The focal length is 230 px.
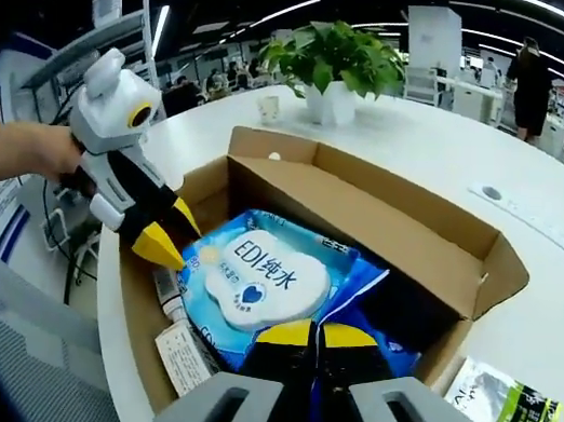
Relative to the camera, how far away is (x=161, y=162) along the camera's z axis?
0.59 meters

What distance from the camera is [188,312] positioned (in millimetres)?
156

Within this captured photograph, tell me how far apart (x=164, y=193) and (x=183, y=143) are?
576mm

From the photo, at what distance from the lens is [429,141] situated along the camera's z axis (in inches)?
17.90

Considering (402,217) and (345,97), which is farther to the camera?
(345,97)

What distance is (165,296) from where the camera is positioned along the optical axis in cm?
19.3

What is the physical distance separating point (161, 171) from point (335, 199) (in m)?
0.50

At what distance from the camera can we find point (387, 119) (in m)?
0.61

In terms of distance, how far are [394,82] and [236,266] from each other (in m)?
0.56

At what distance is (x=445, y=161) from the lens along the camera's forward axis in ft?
1.22

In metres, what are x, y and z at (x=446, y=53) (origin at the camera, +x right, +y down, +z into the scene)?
(3.440, -3.555, 3.121)

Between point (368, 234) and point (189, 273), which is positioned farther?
point (189, 273)

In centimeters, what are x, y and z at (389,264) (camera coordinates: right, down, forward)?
(6.0, 3.1, 11.7)

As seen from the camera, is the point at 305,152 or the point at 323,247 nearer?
the point at 323,247

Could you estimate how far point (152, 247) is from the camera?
0.17 metres

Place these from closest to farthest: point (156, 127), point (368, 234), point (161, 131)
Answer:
point (368, 234) → point (161, 131) → point (156, 127)

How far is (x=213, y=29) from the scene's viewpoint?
4458mm

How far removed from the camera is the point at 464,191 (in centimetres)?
28.8

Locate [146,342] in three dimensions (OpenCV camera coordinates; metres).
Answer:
(-0.094, 0.086, 0.115)

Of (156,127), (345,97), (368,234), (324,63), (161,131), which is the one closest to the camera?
(368,234)

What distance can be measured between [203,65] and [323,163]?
6365 mm

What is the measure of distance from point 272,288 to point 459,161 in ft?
1.53

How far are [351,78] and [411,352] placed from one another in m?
0.53
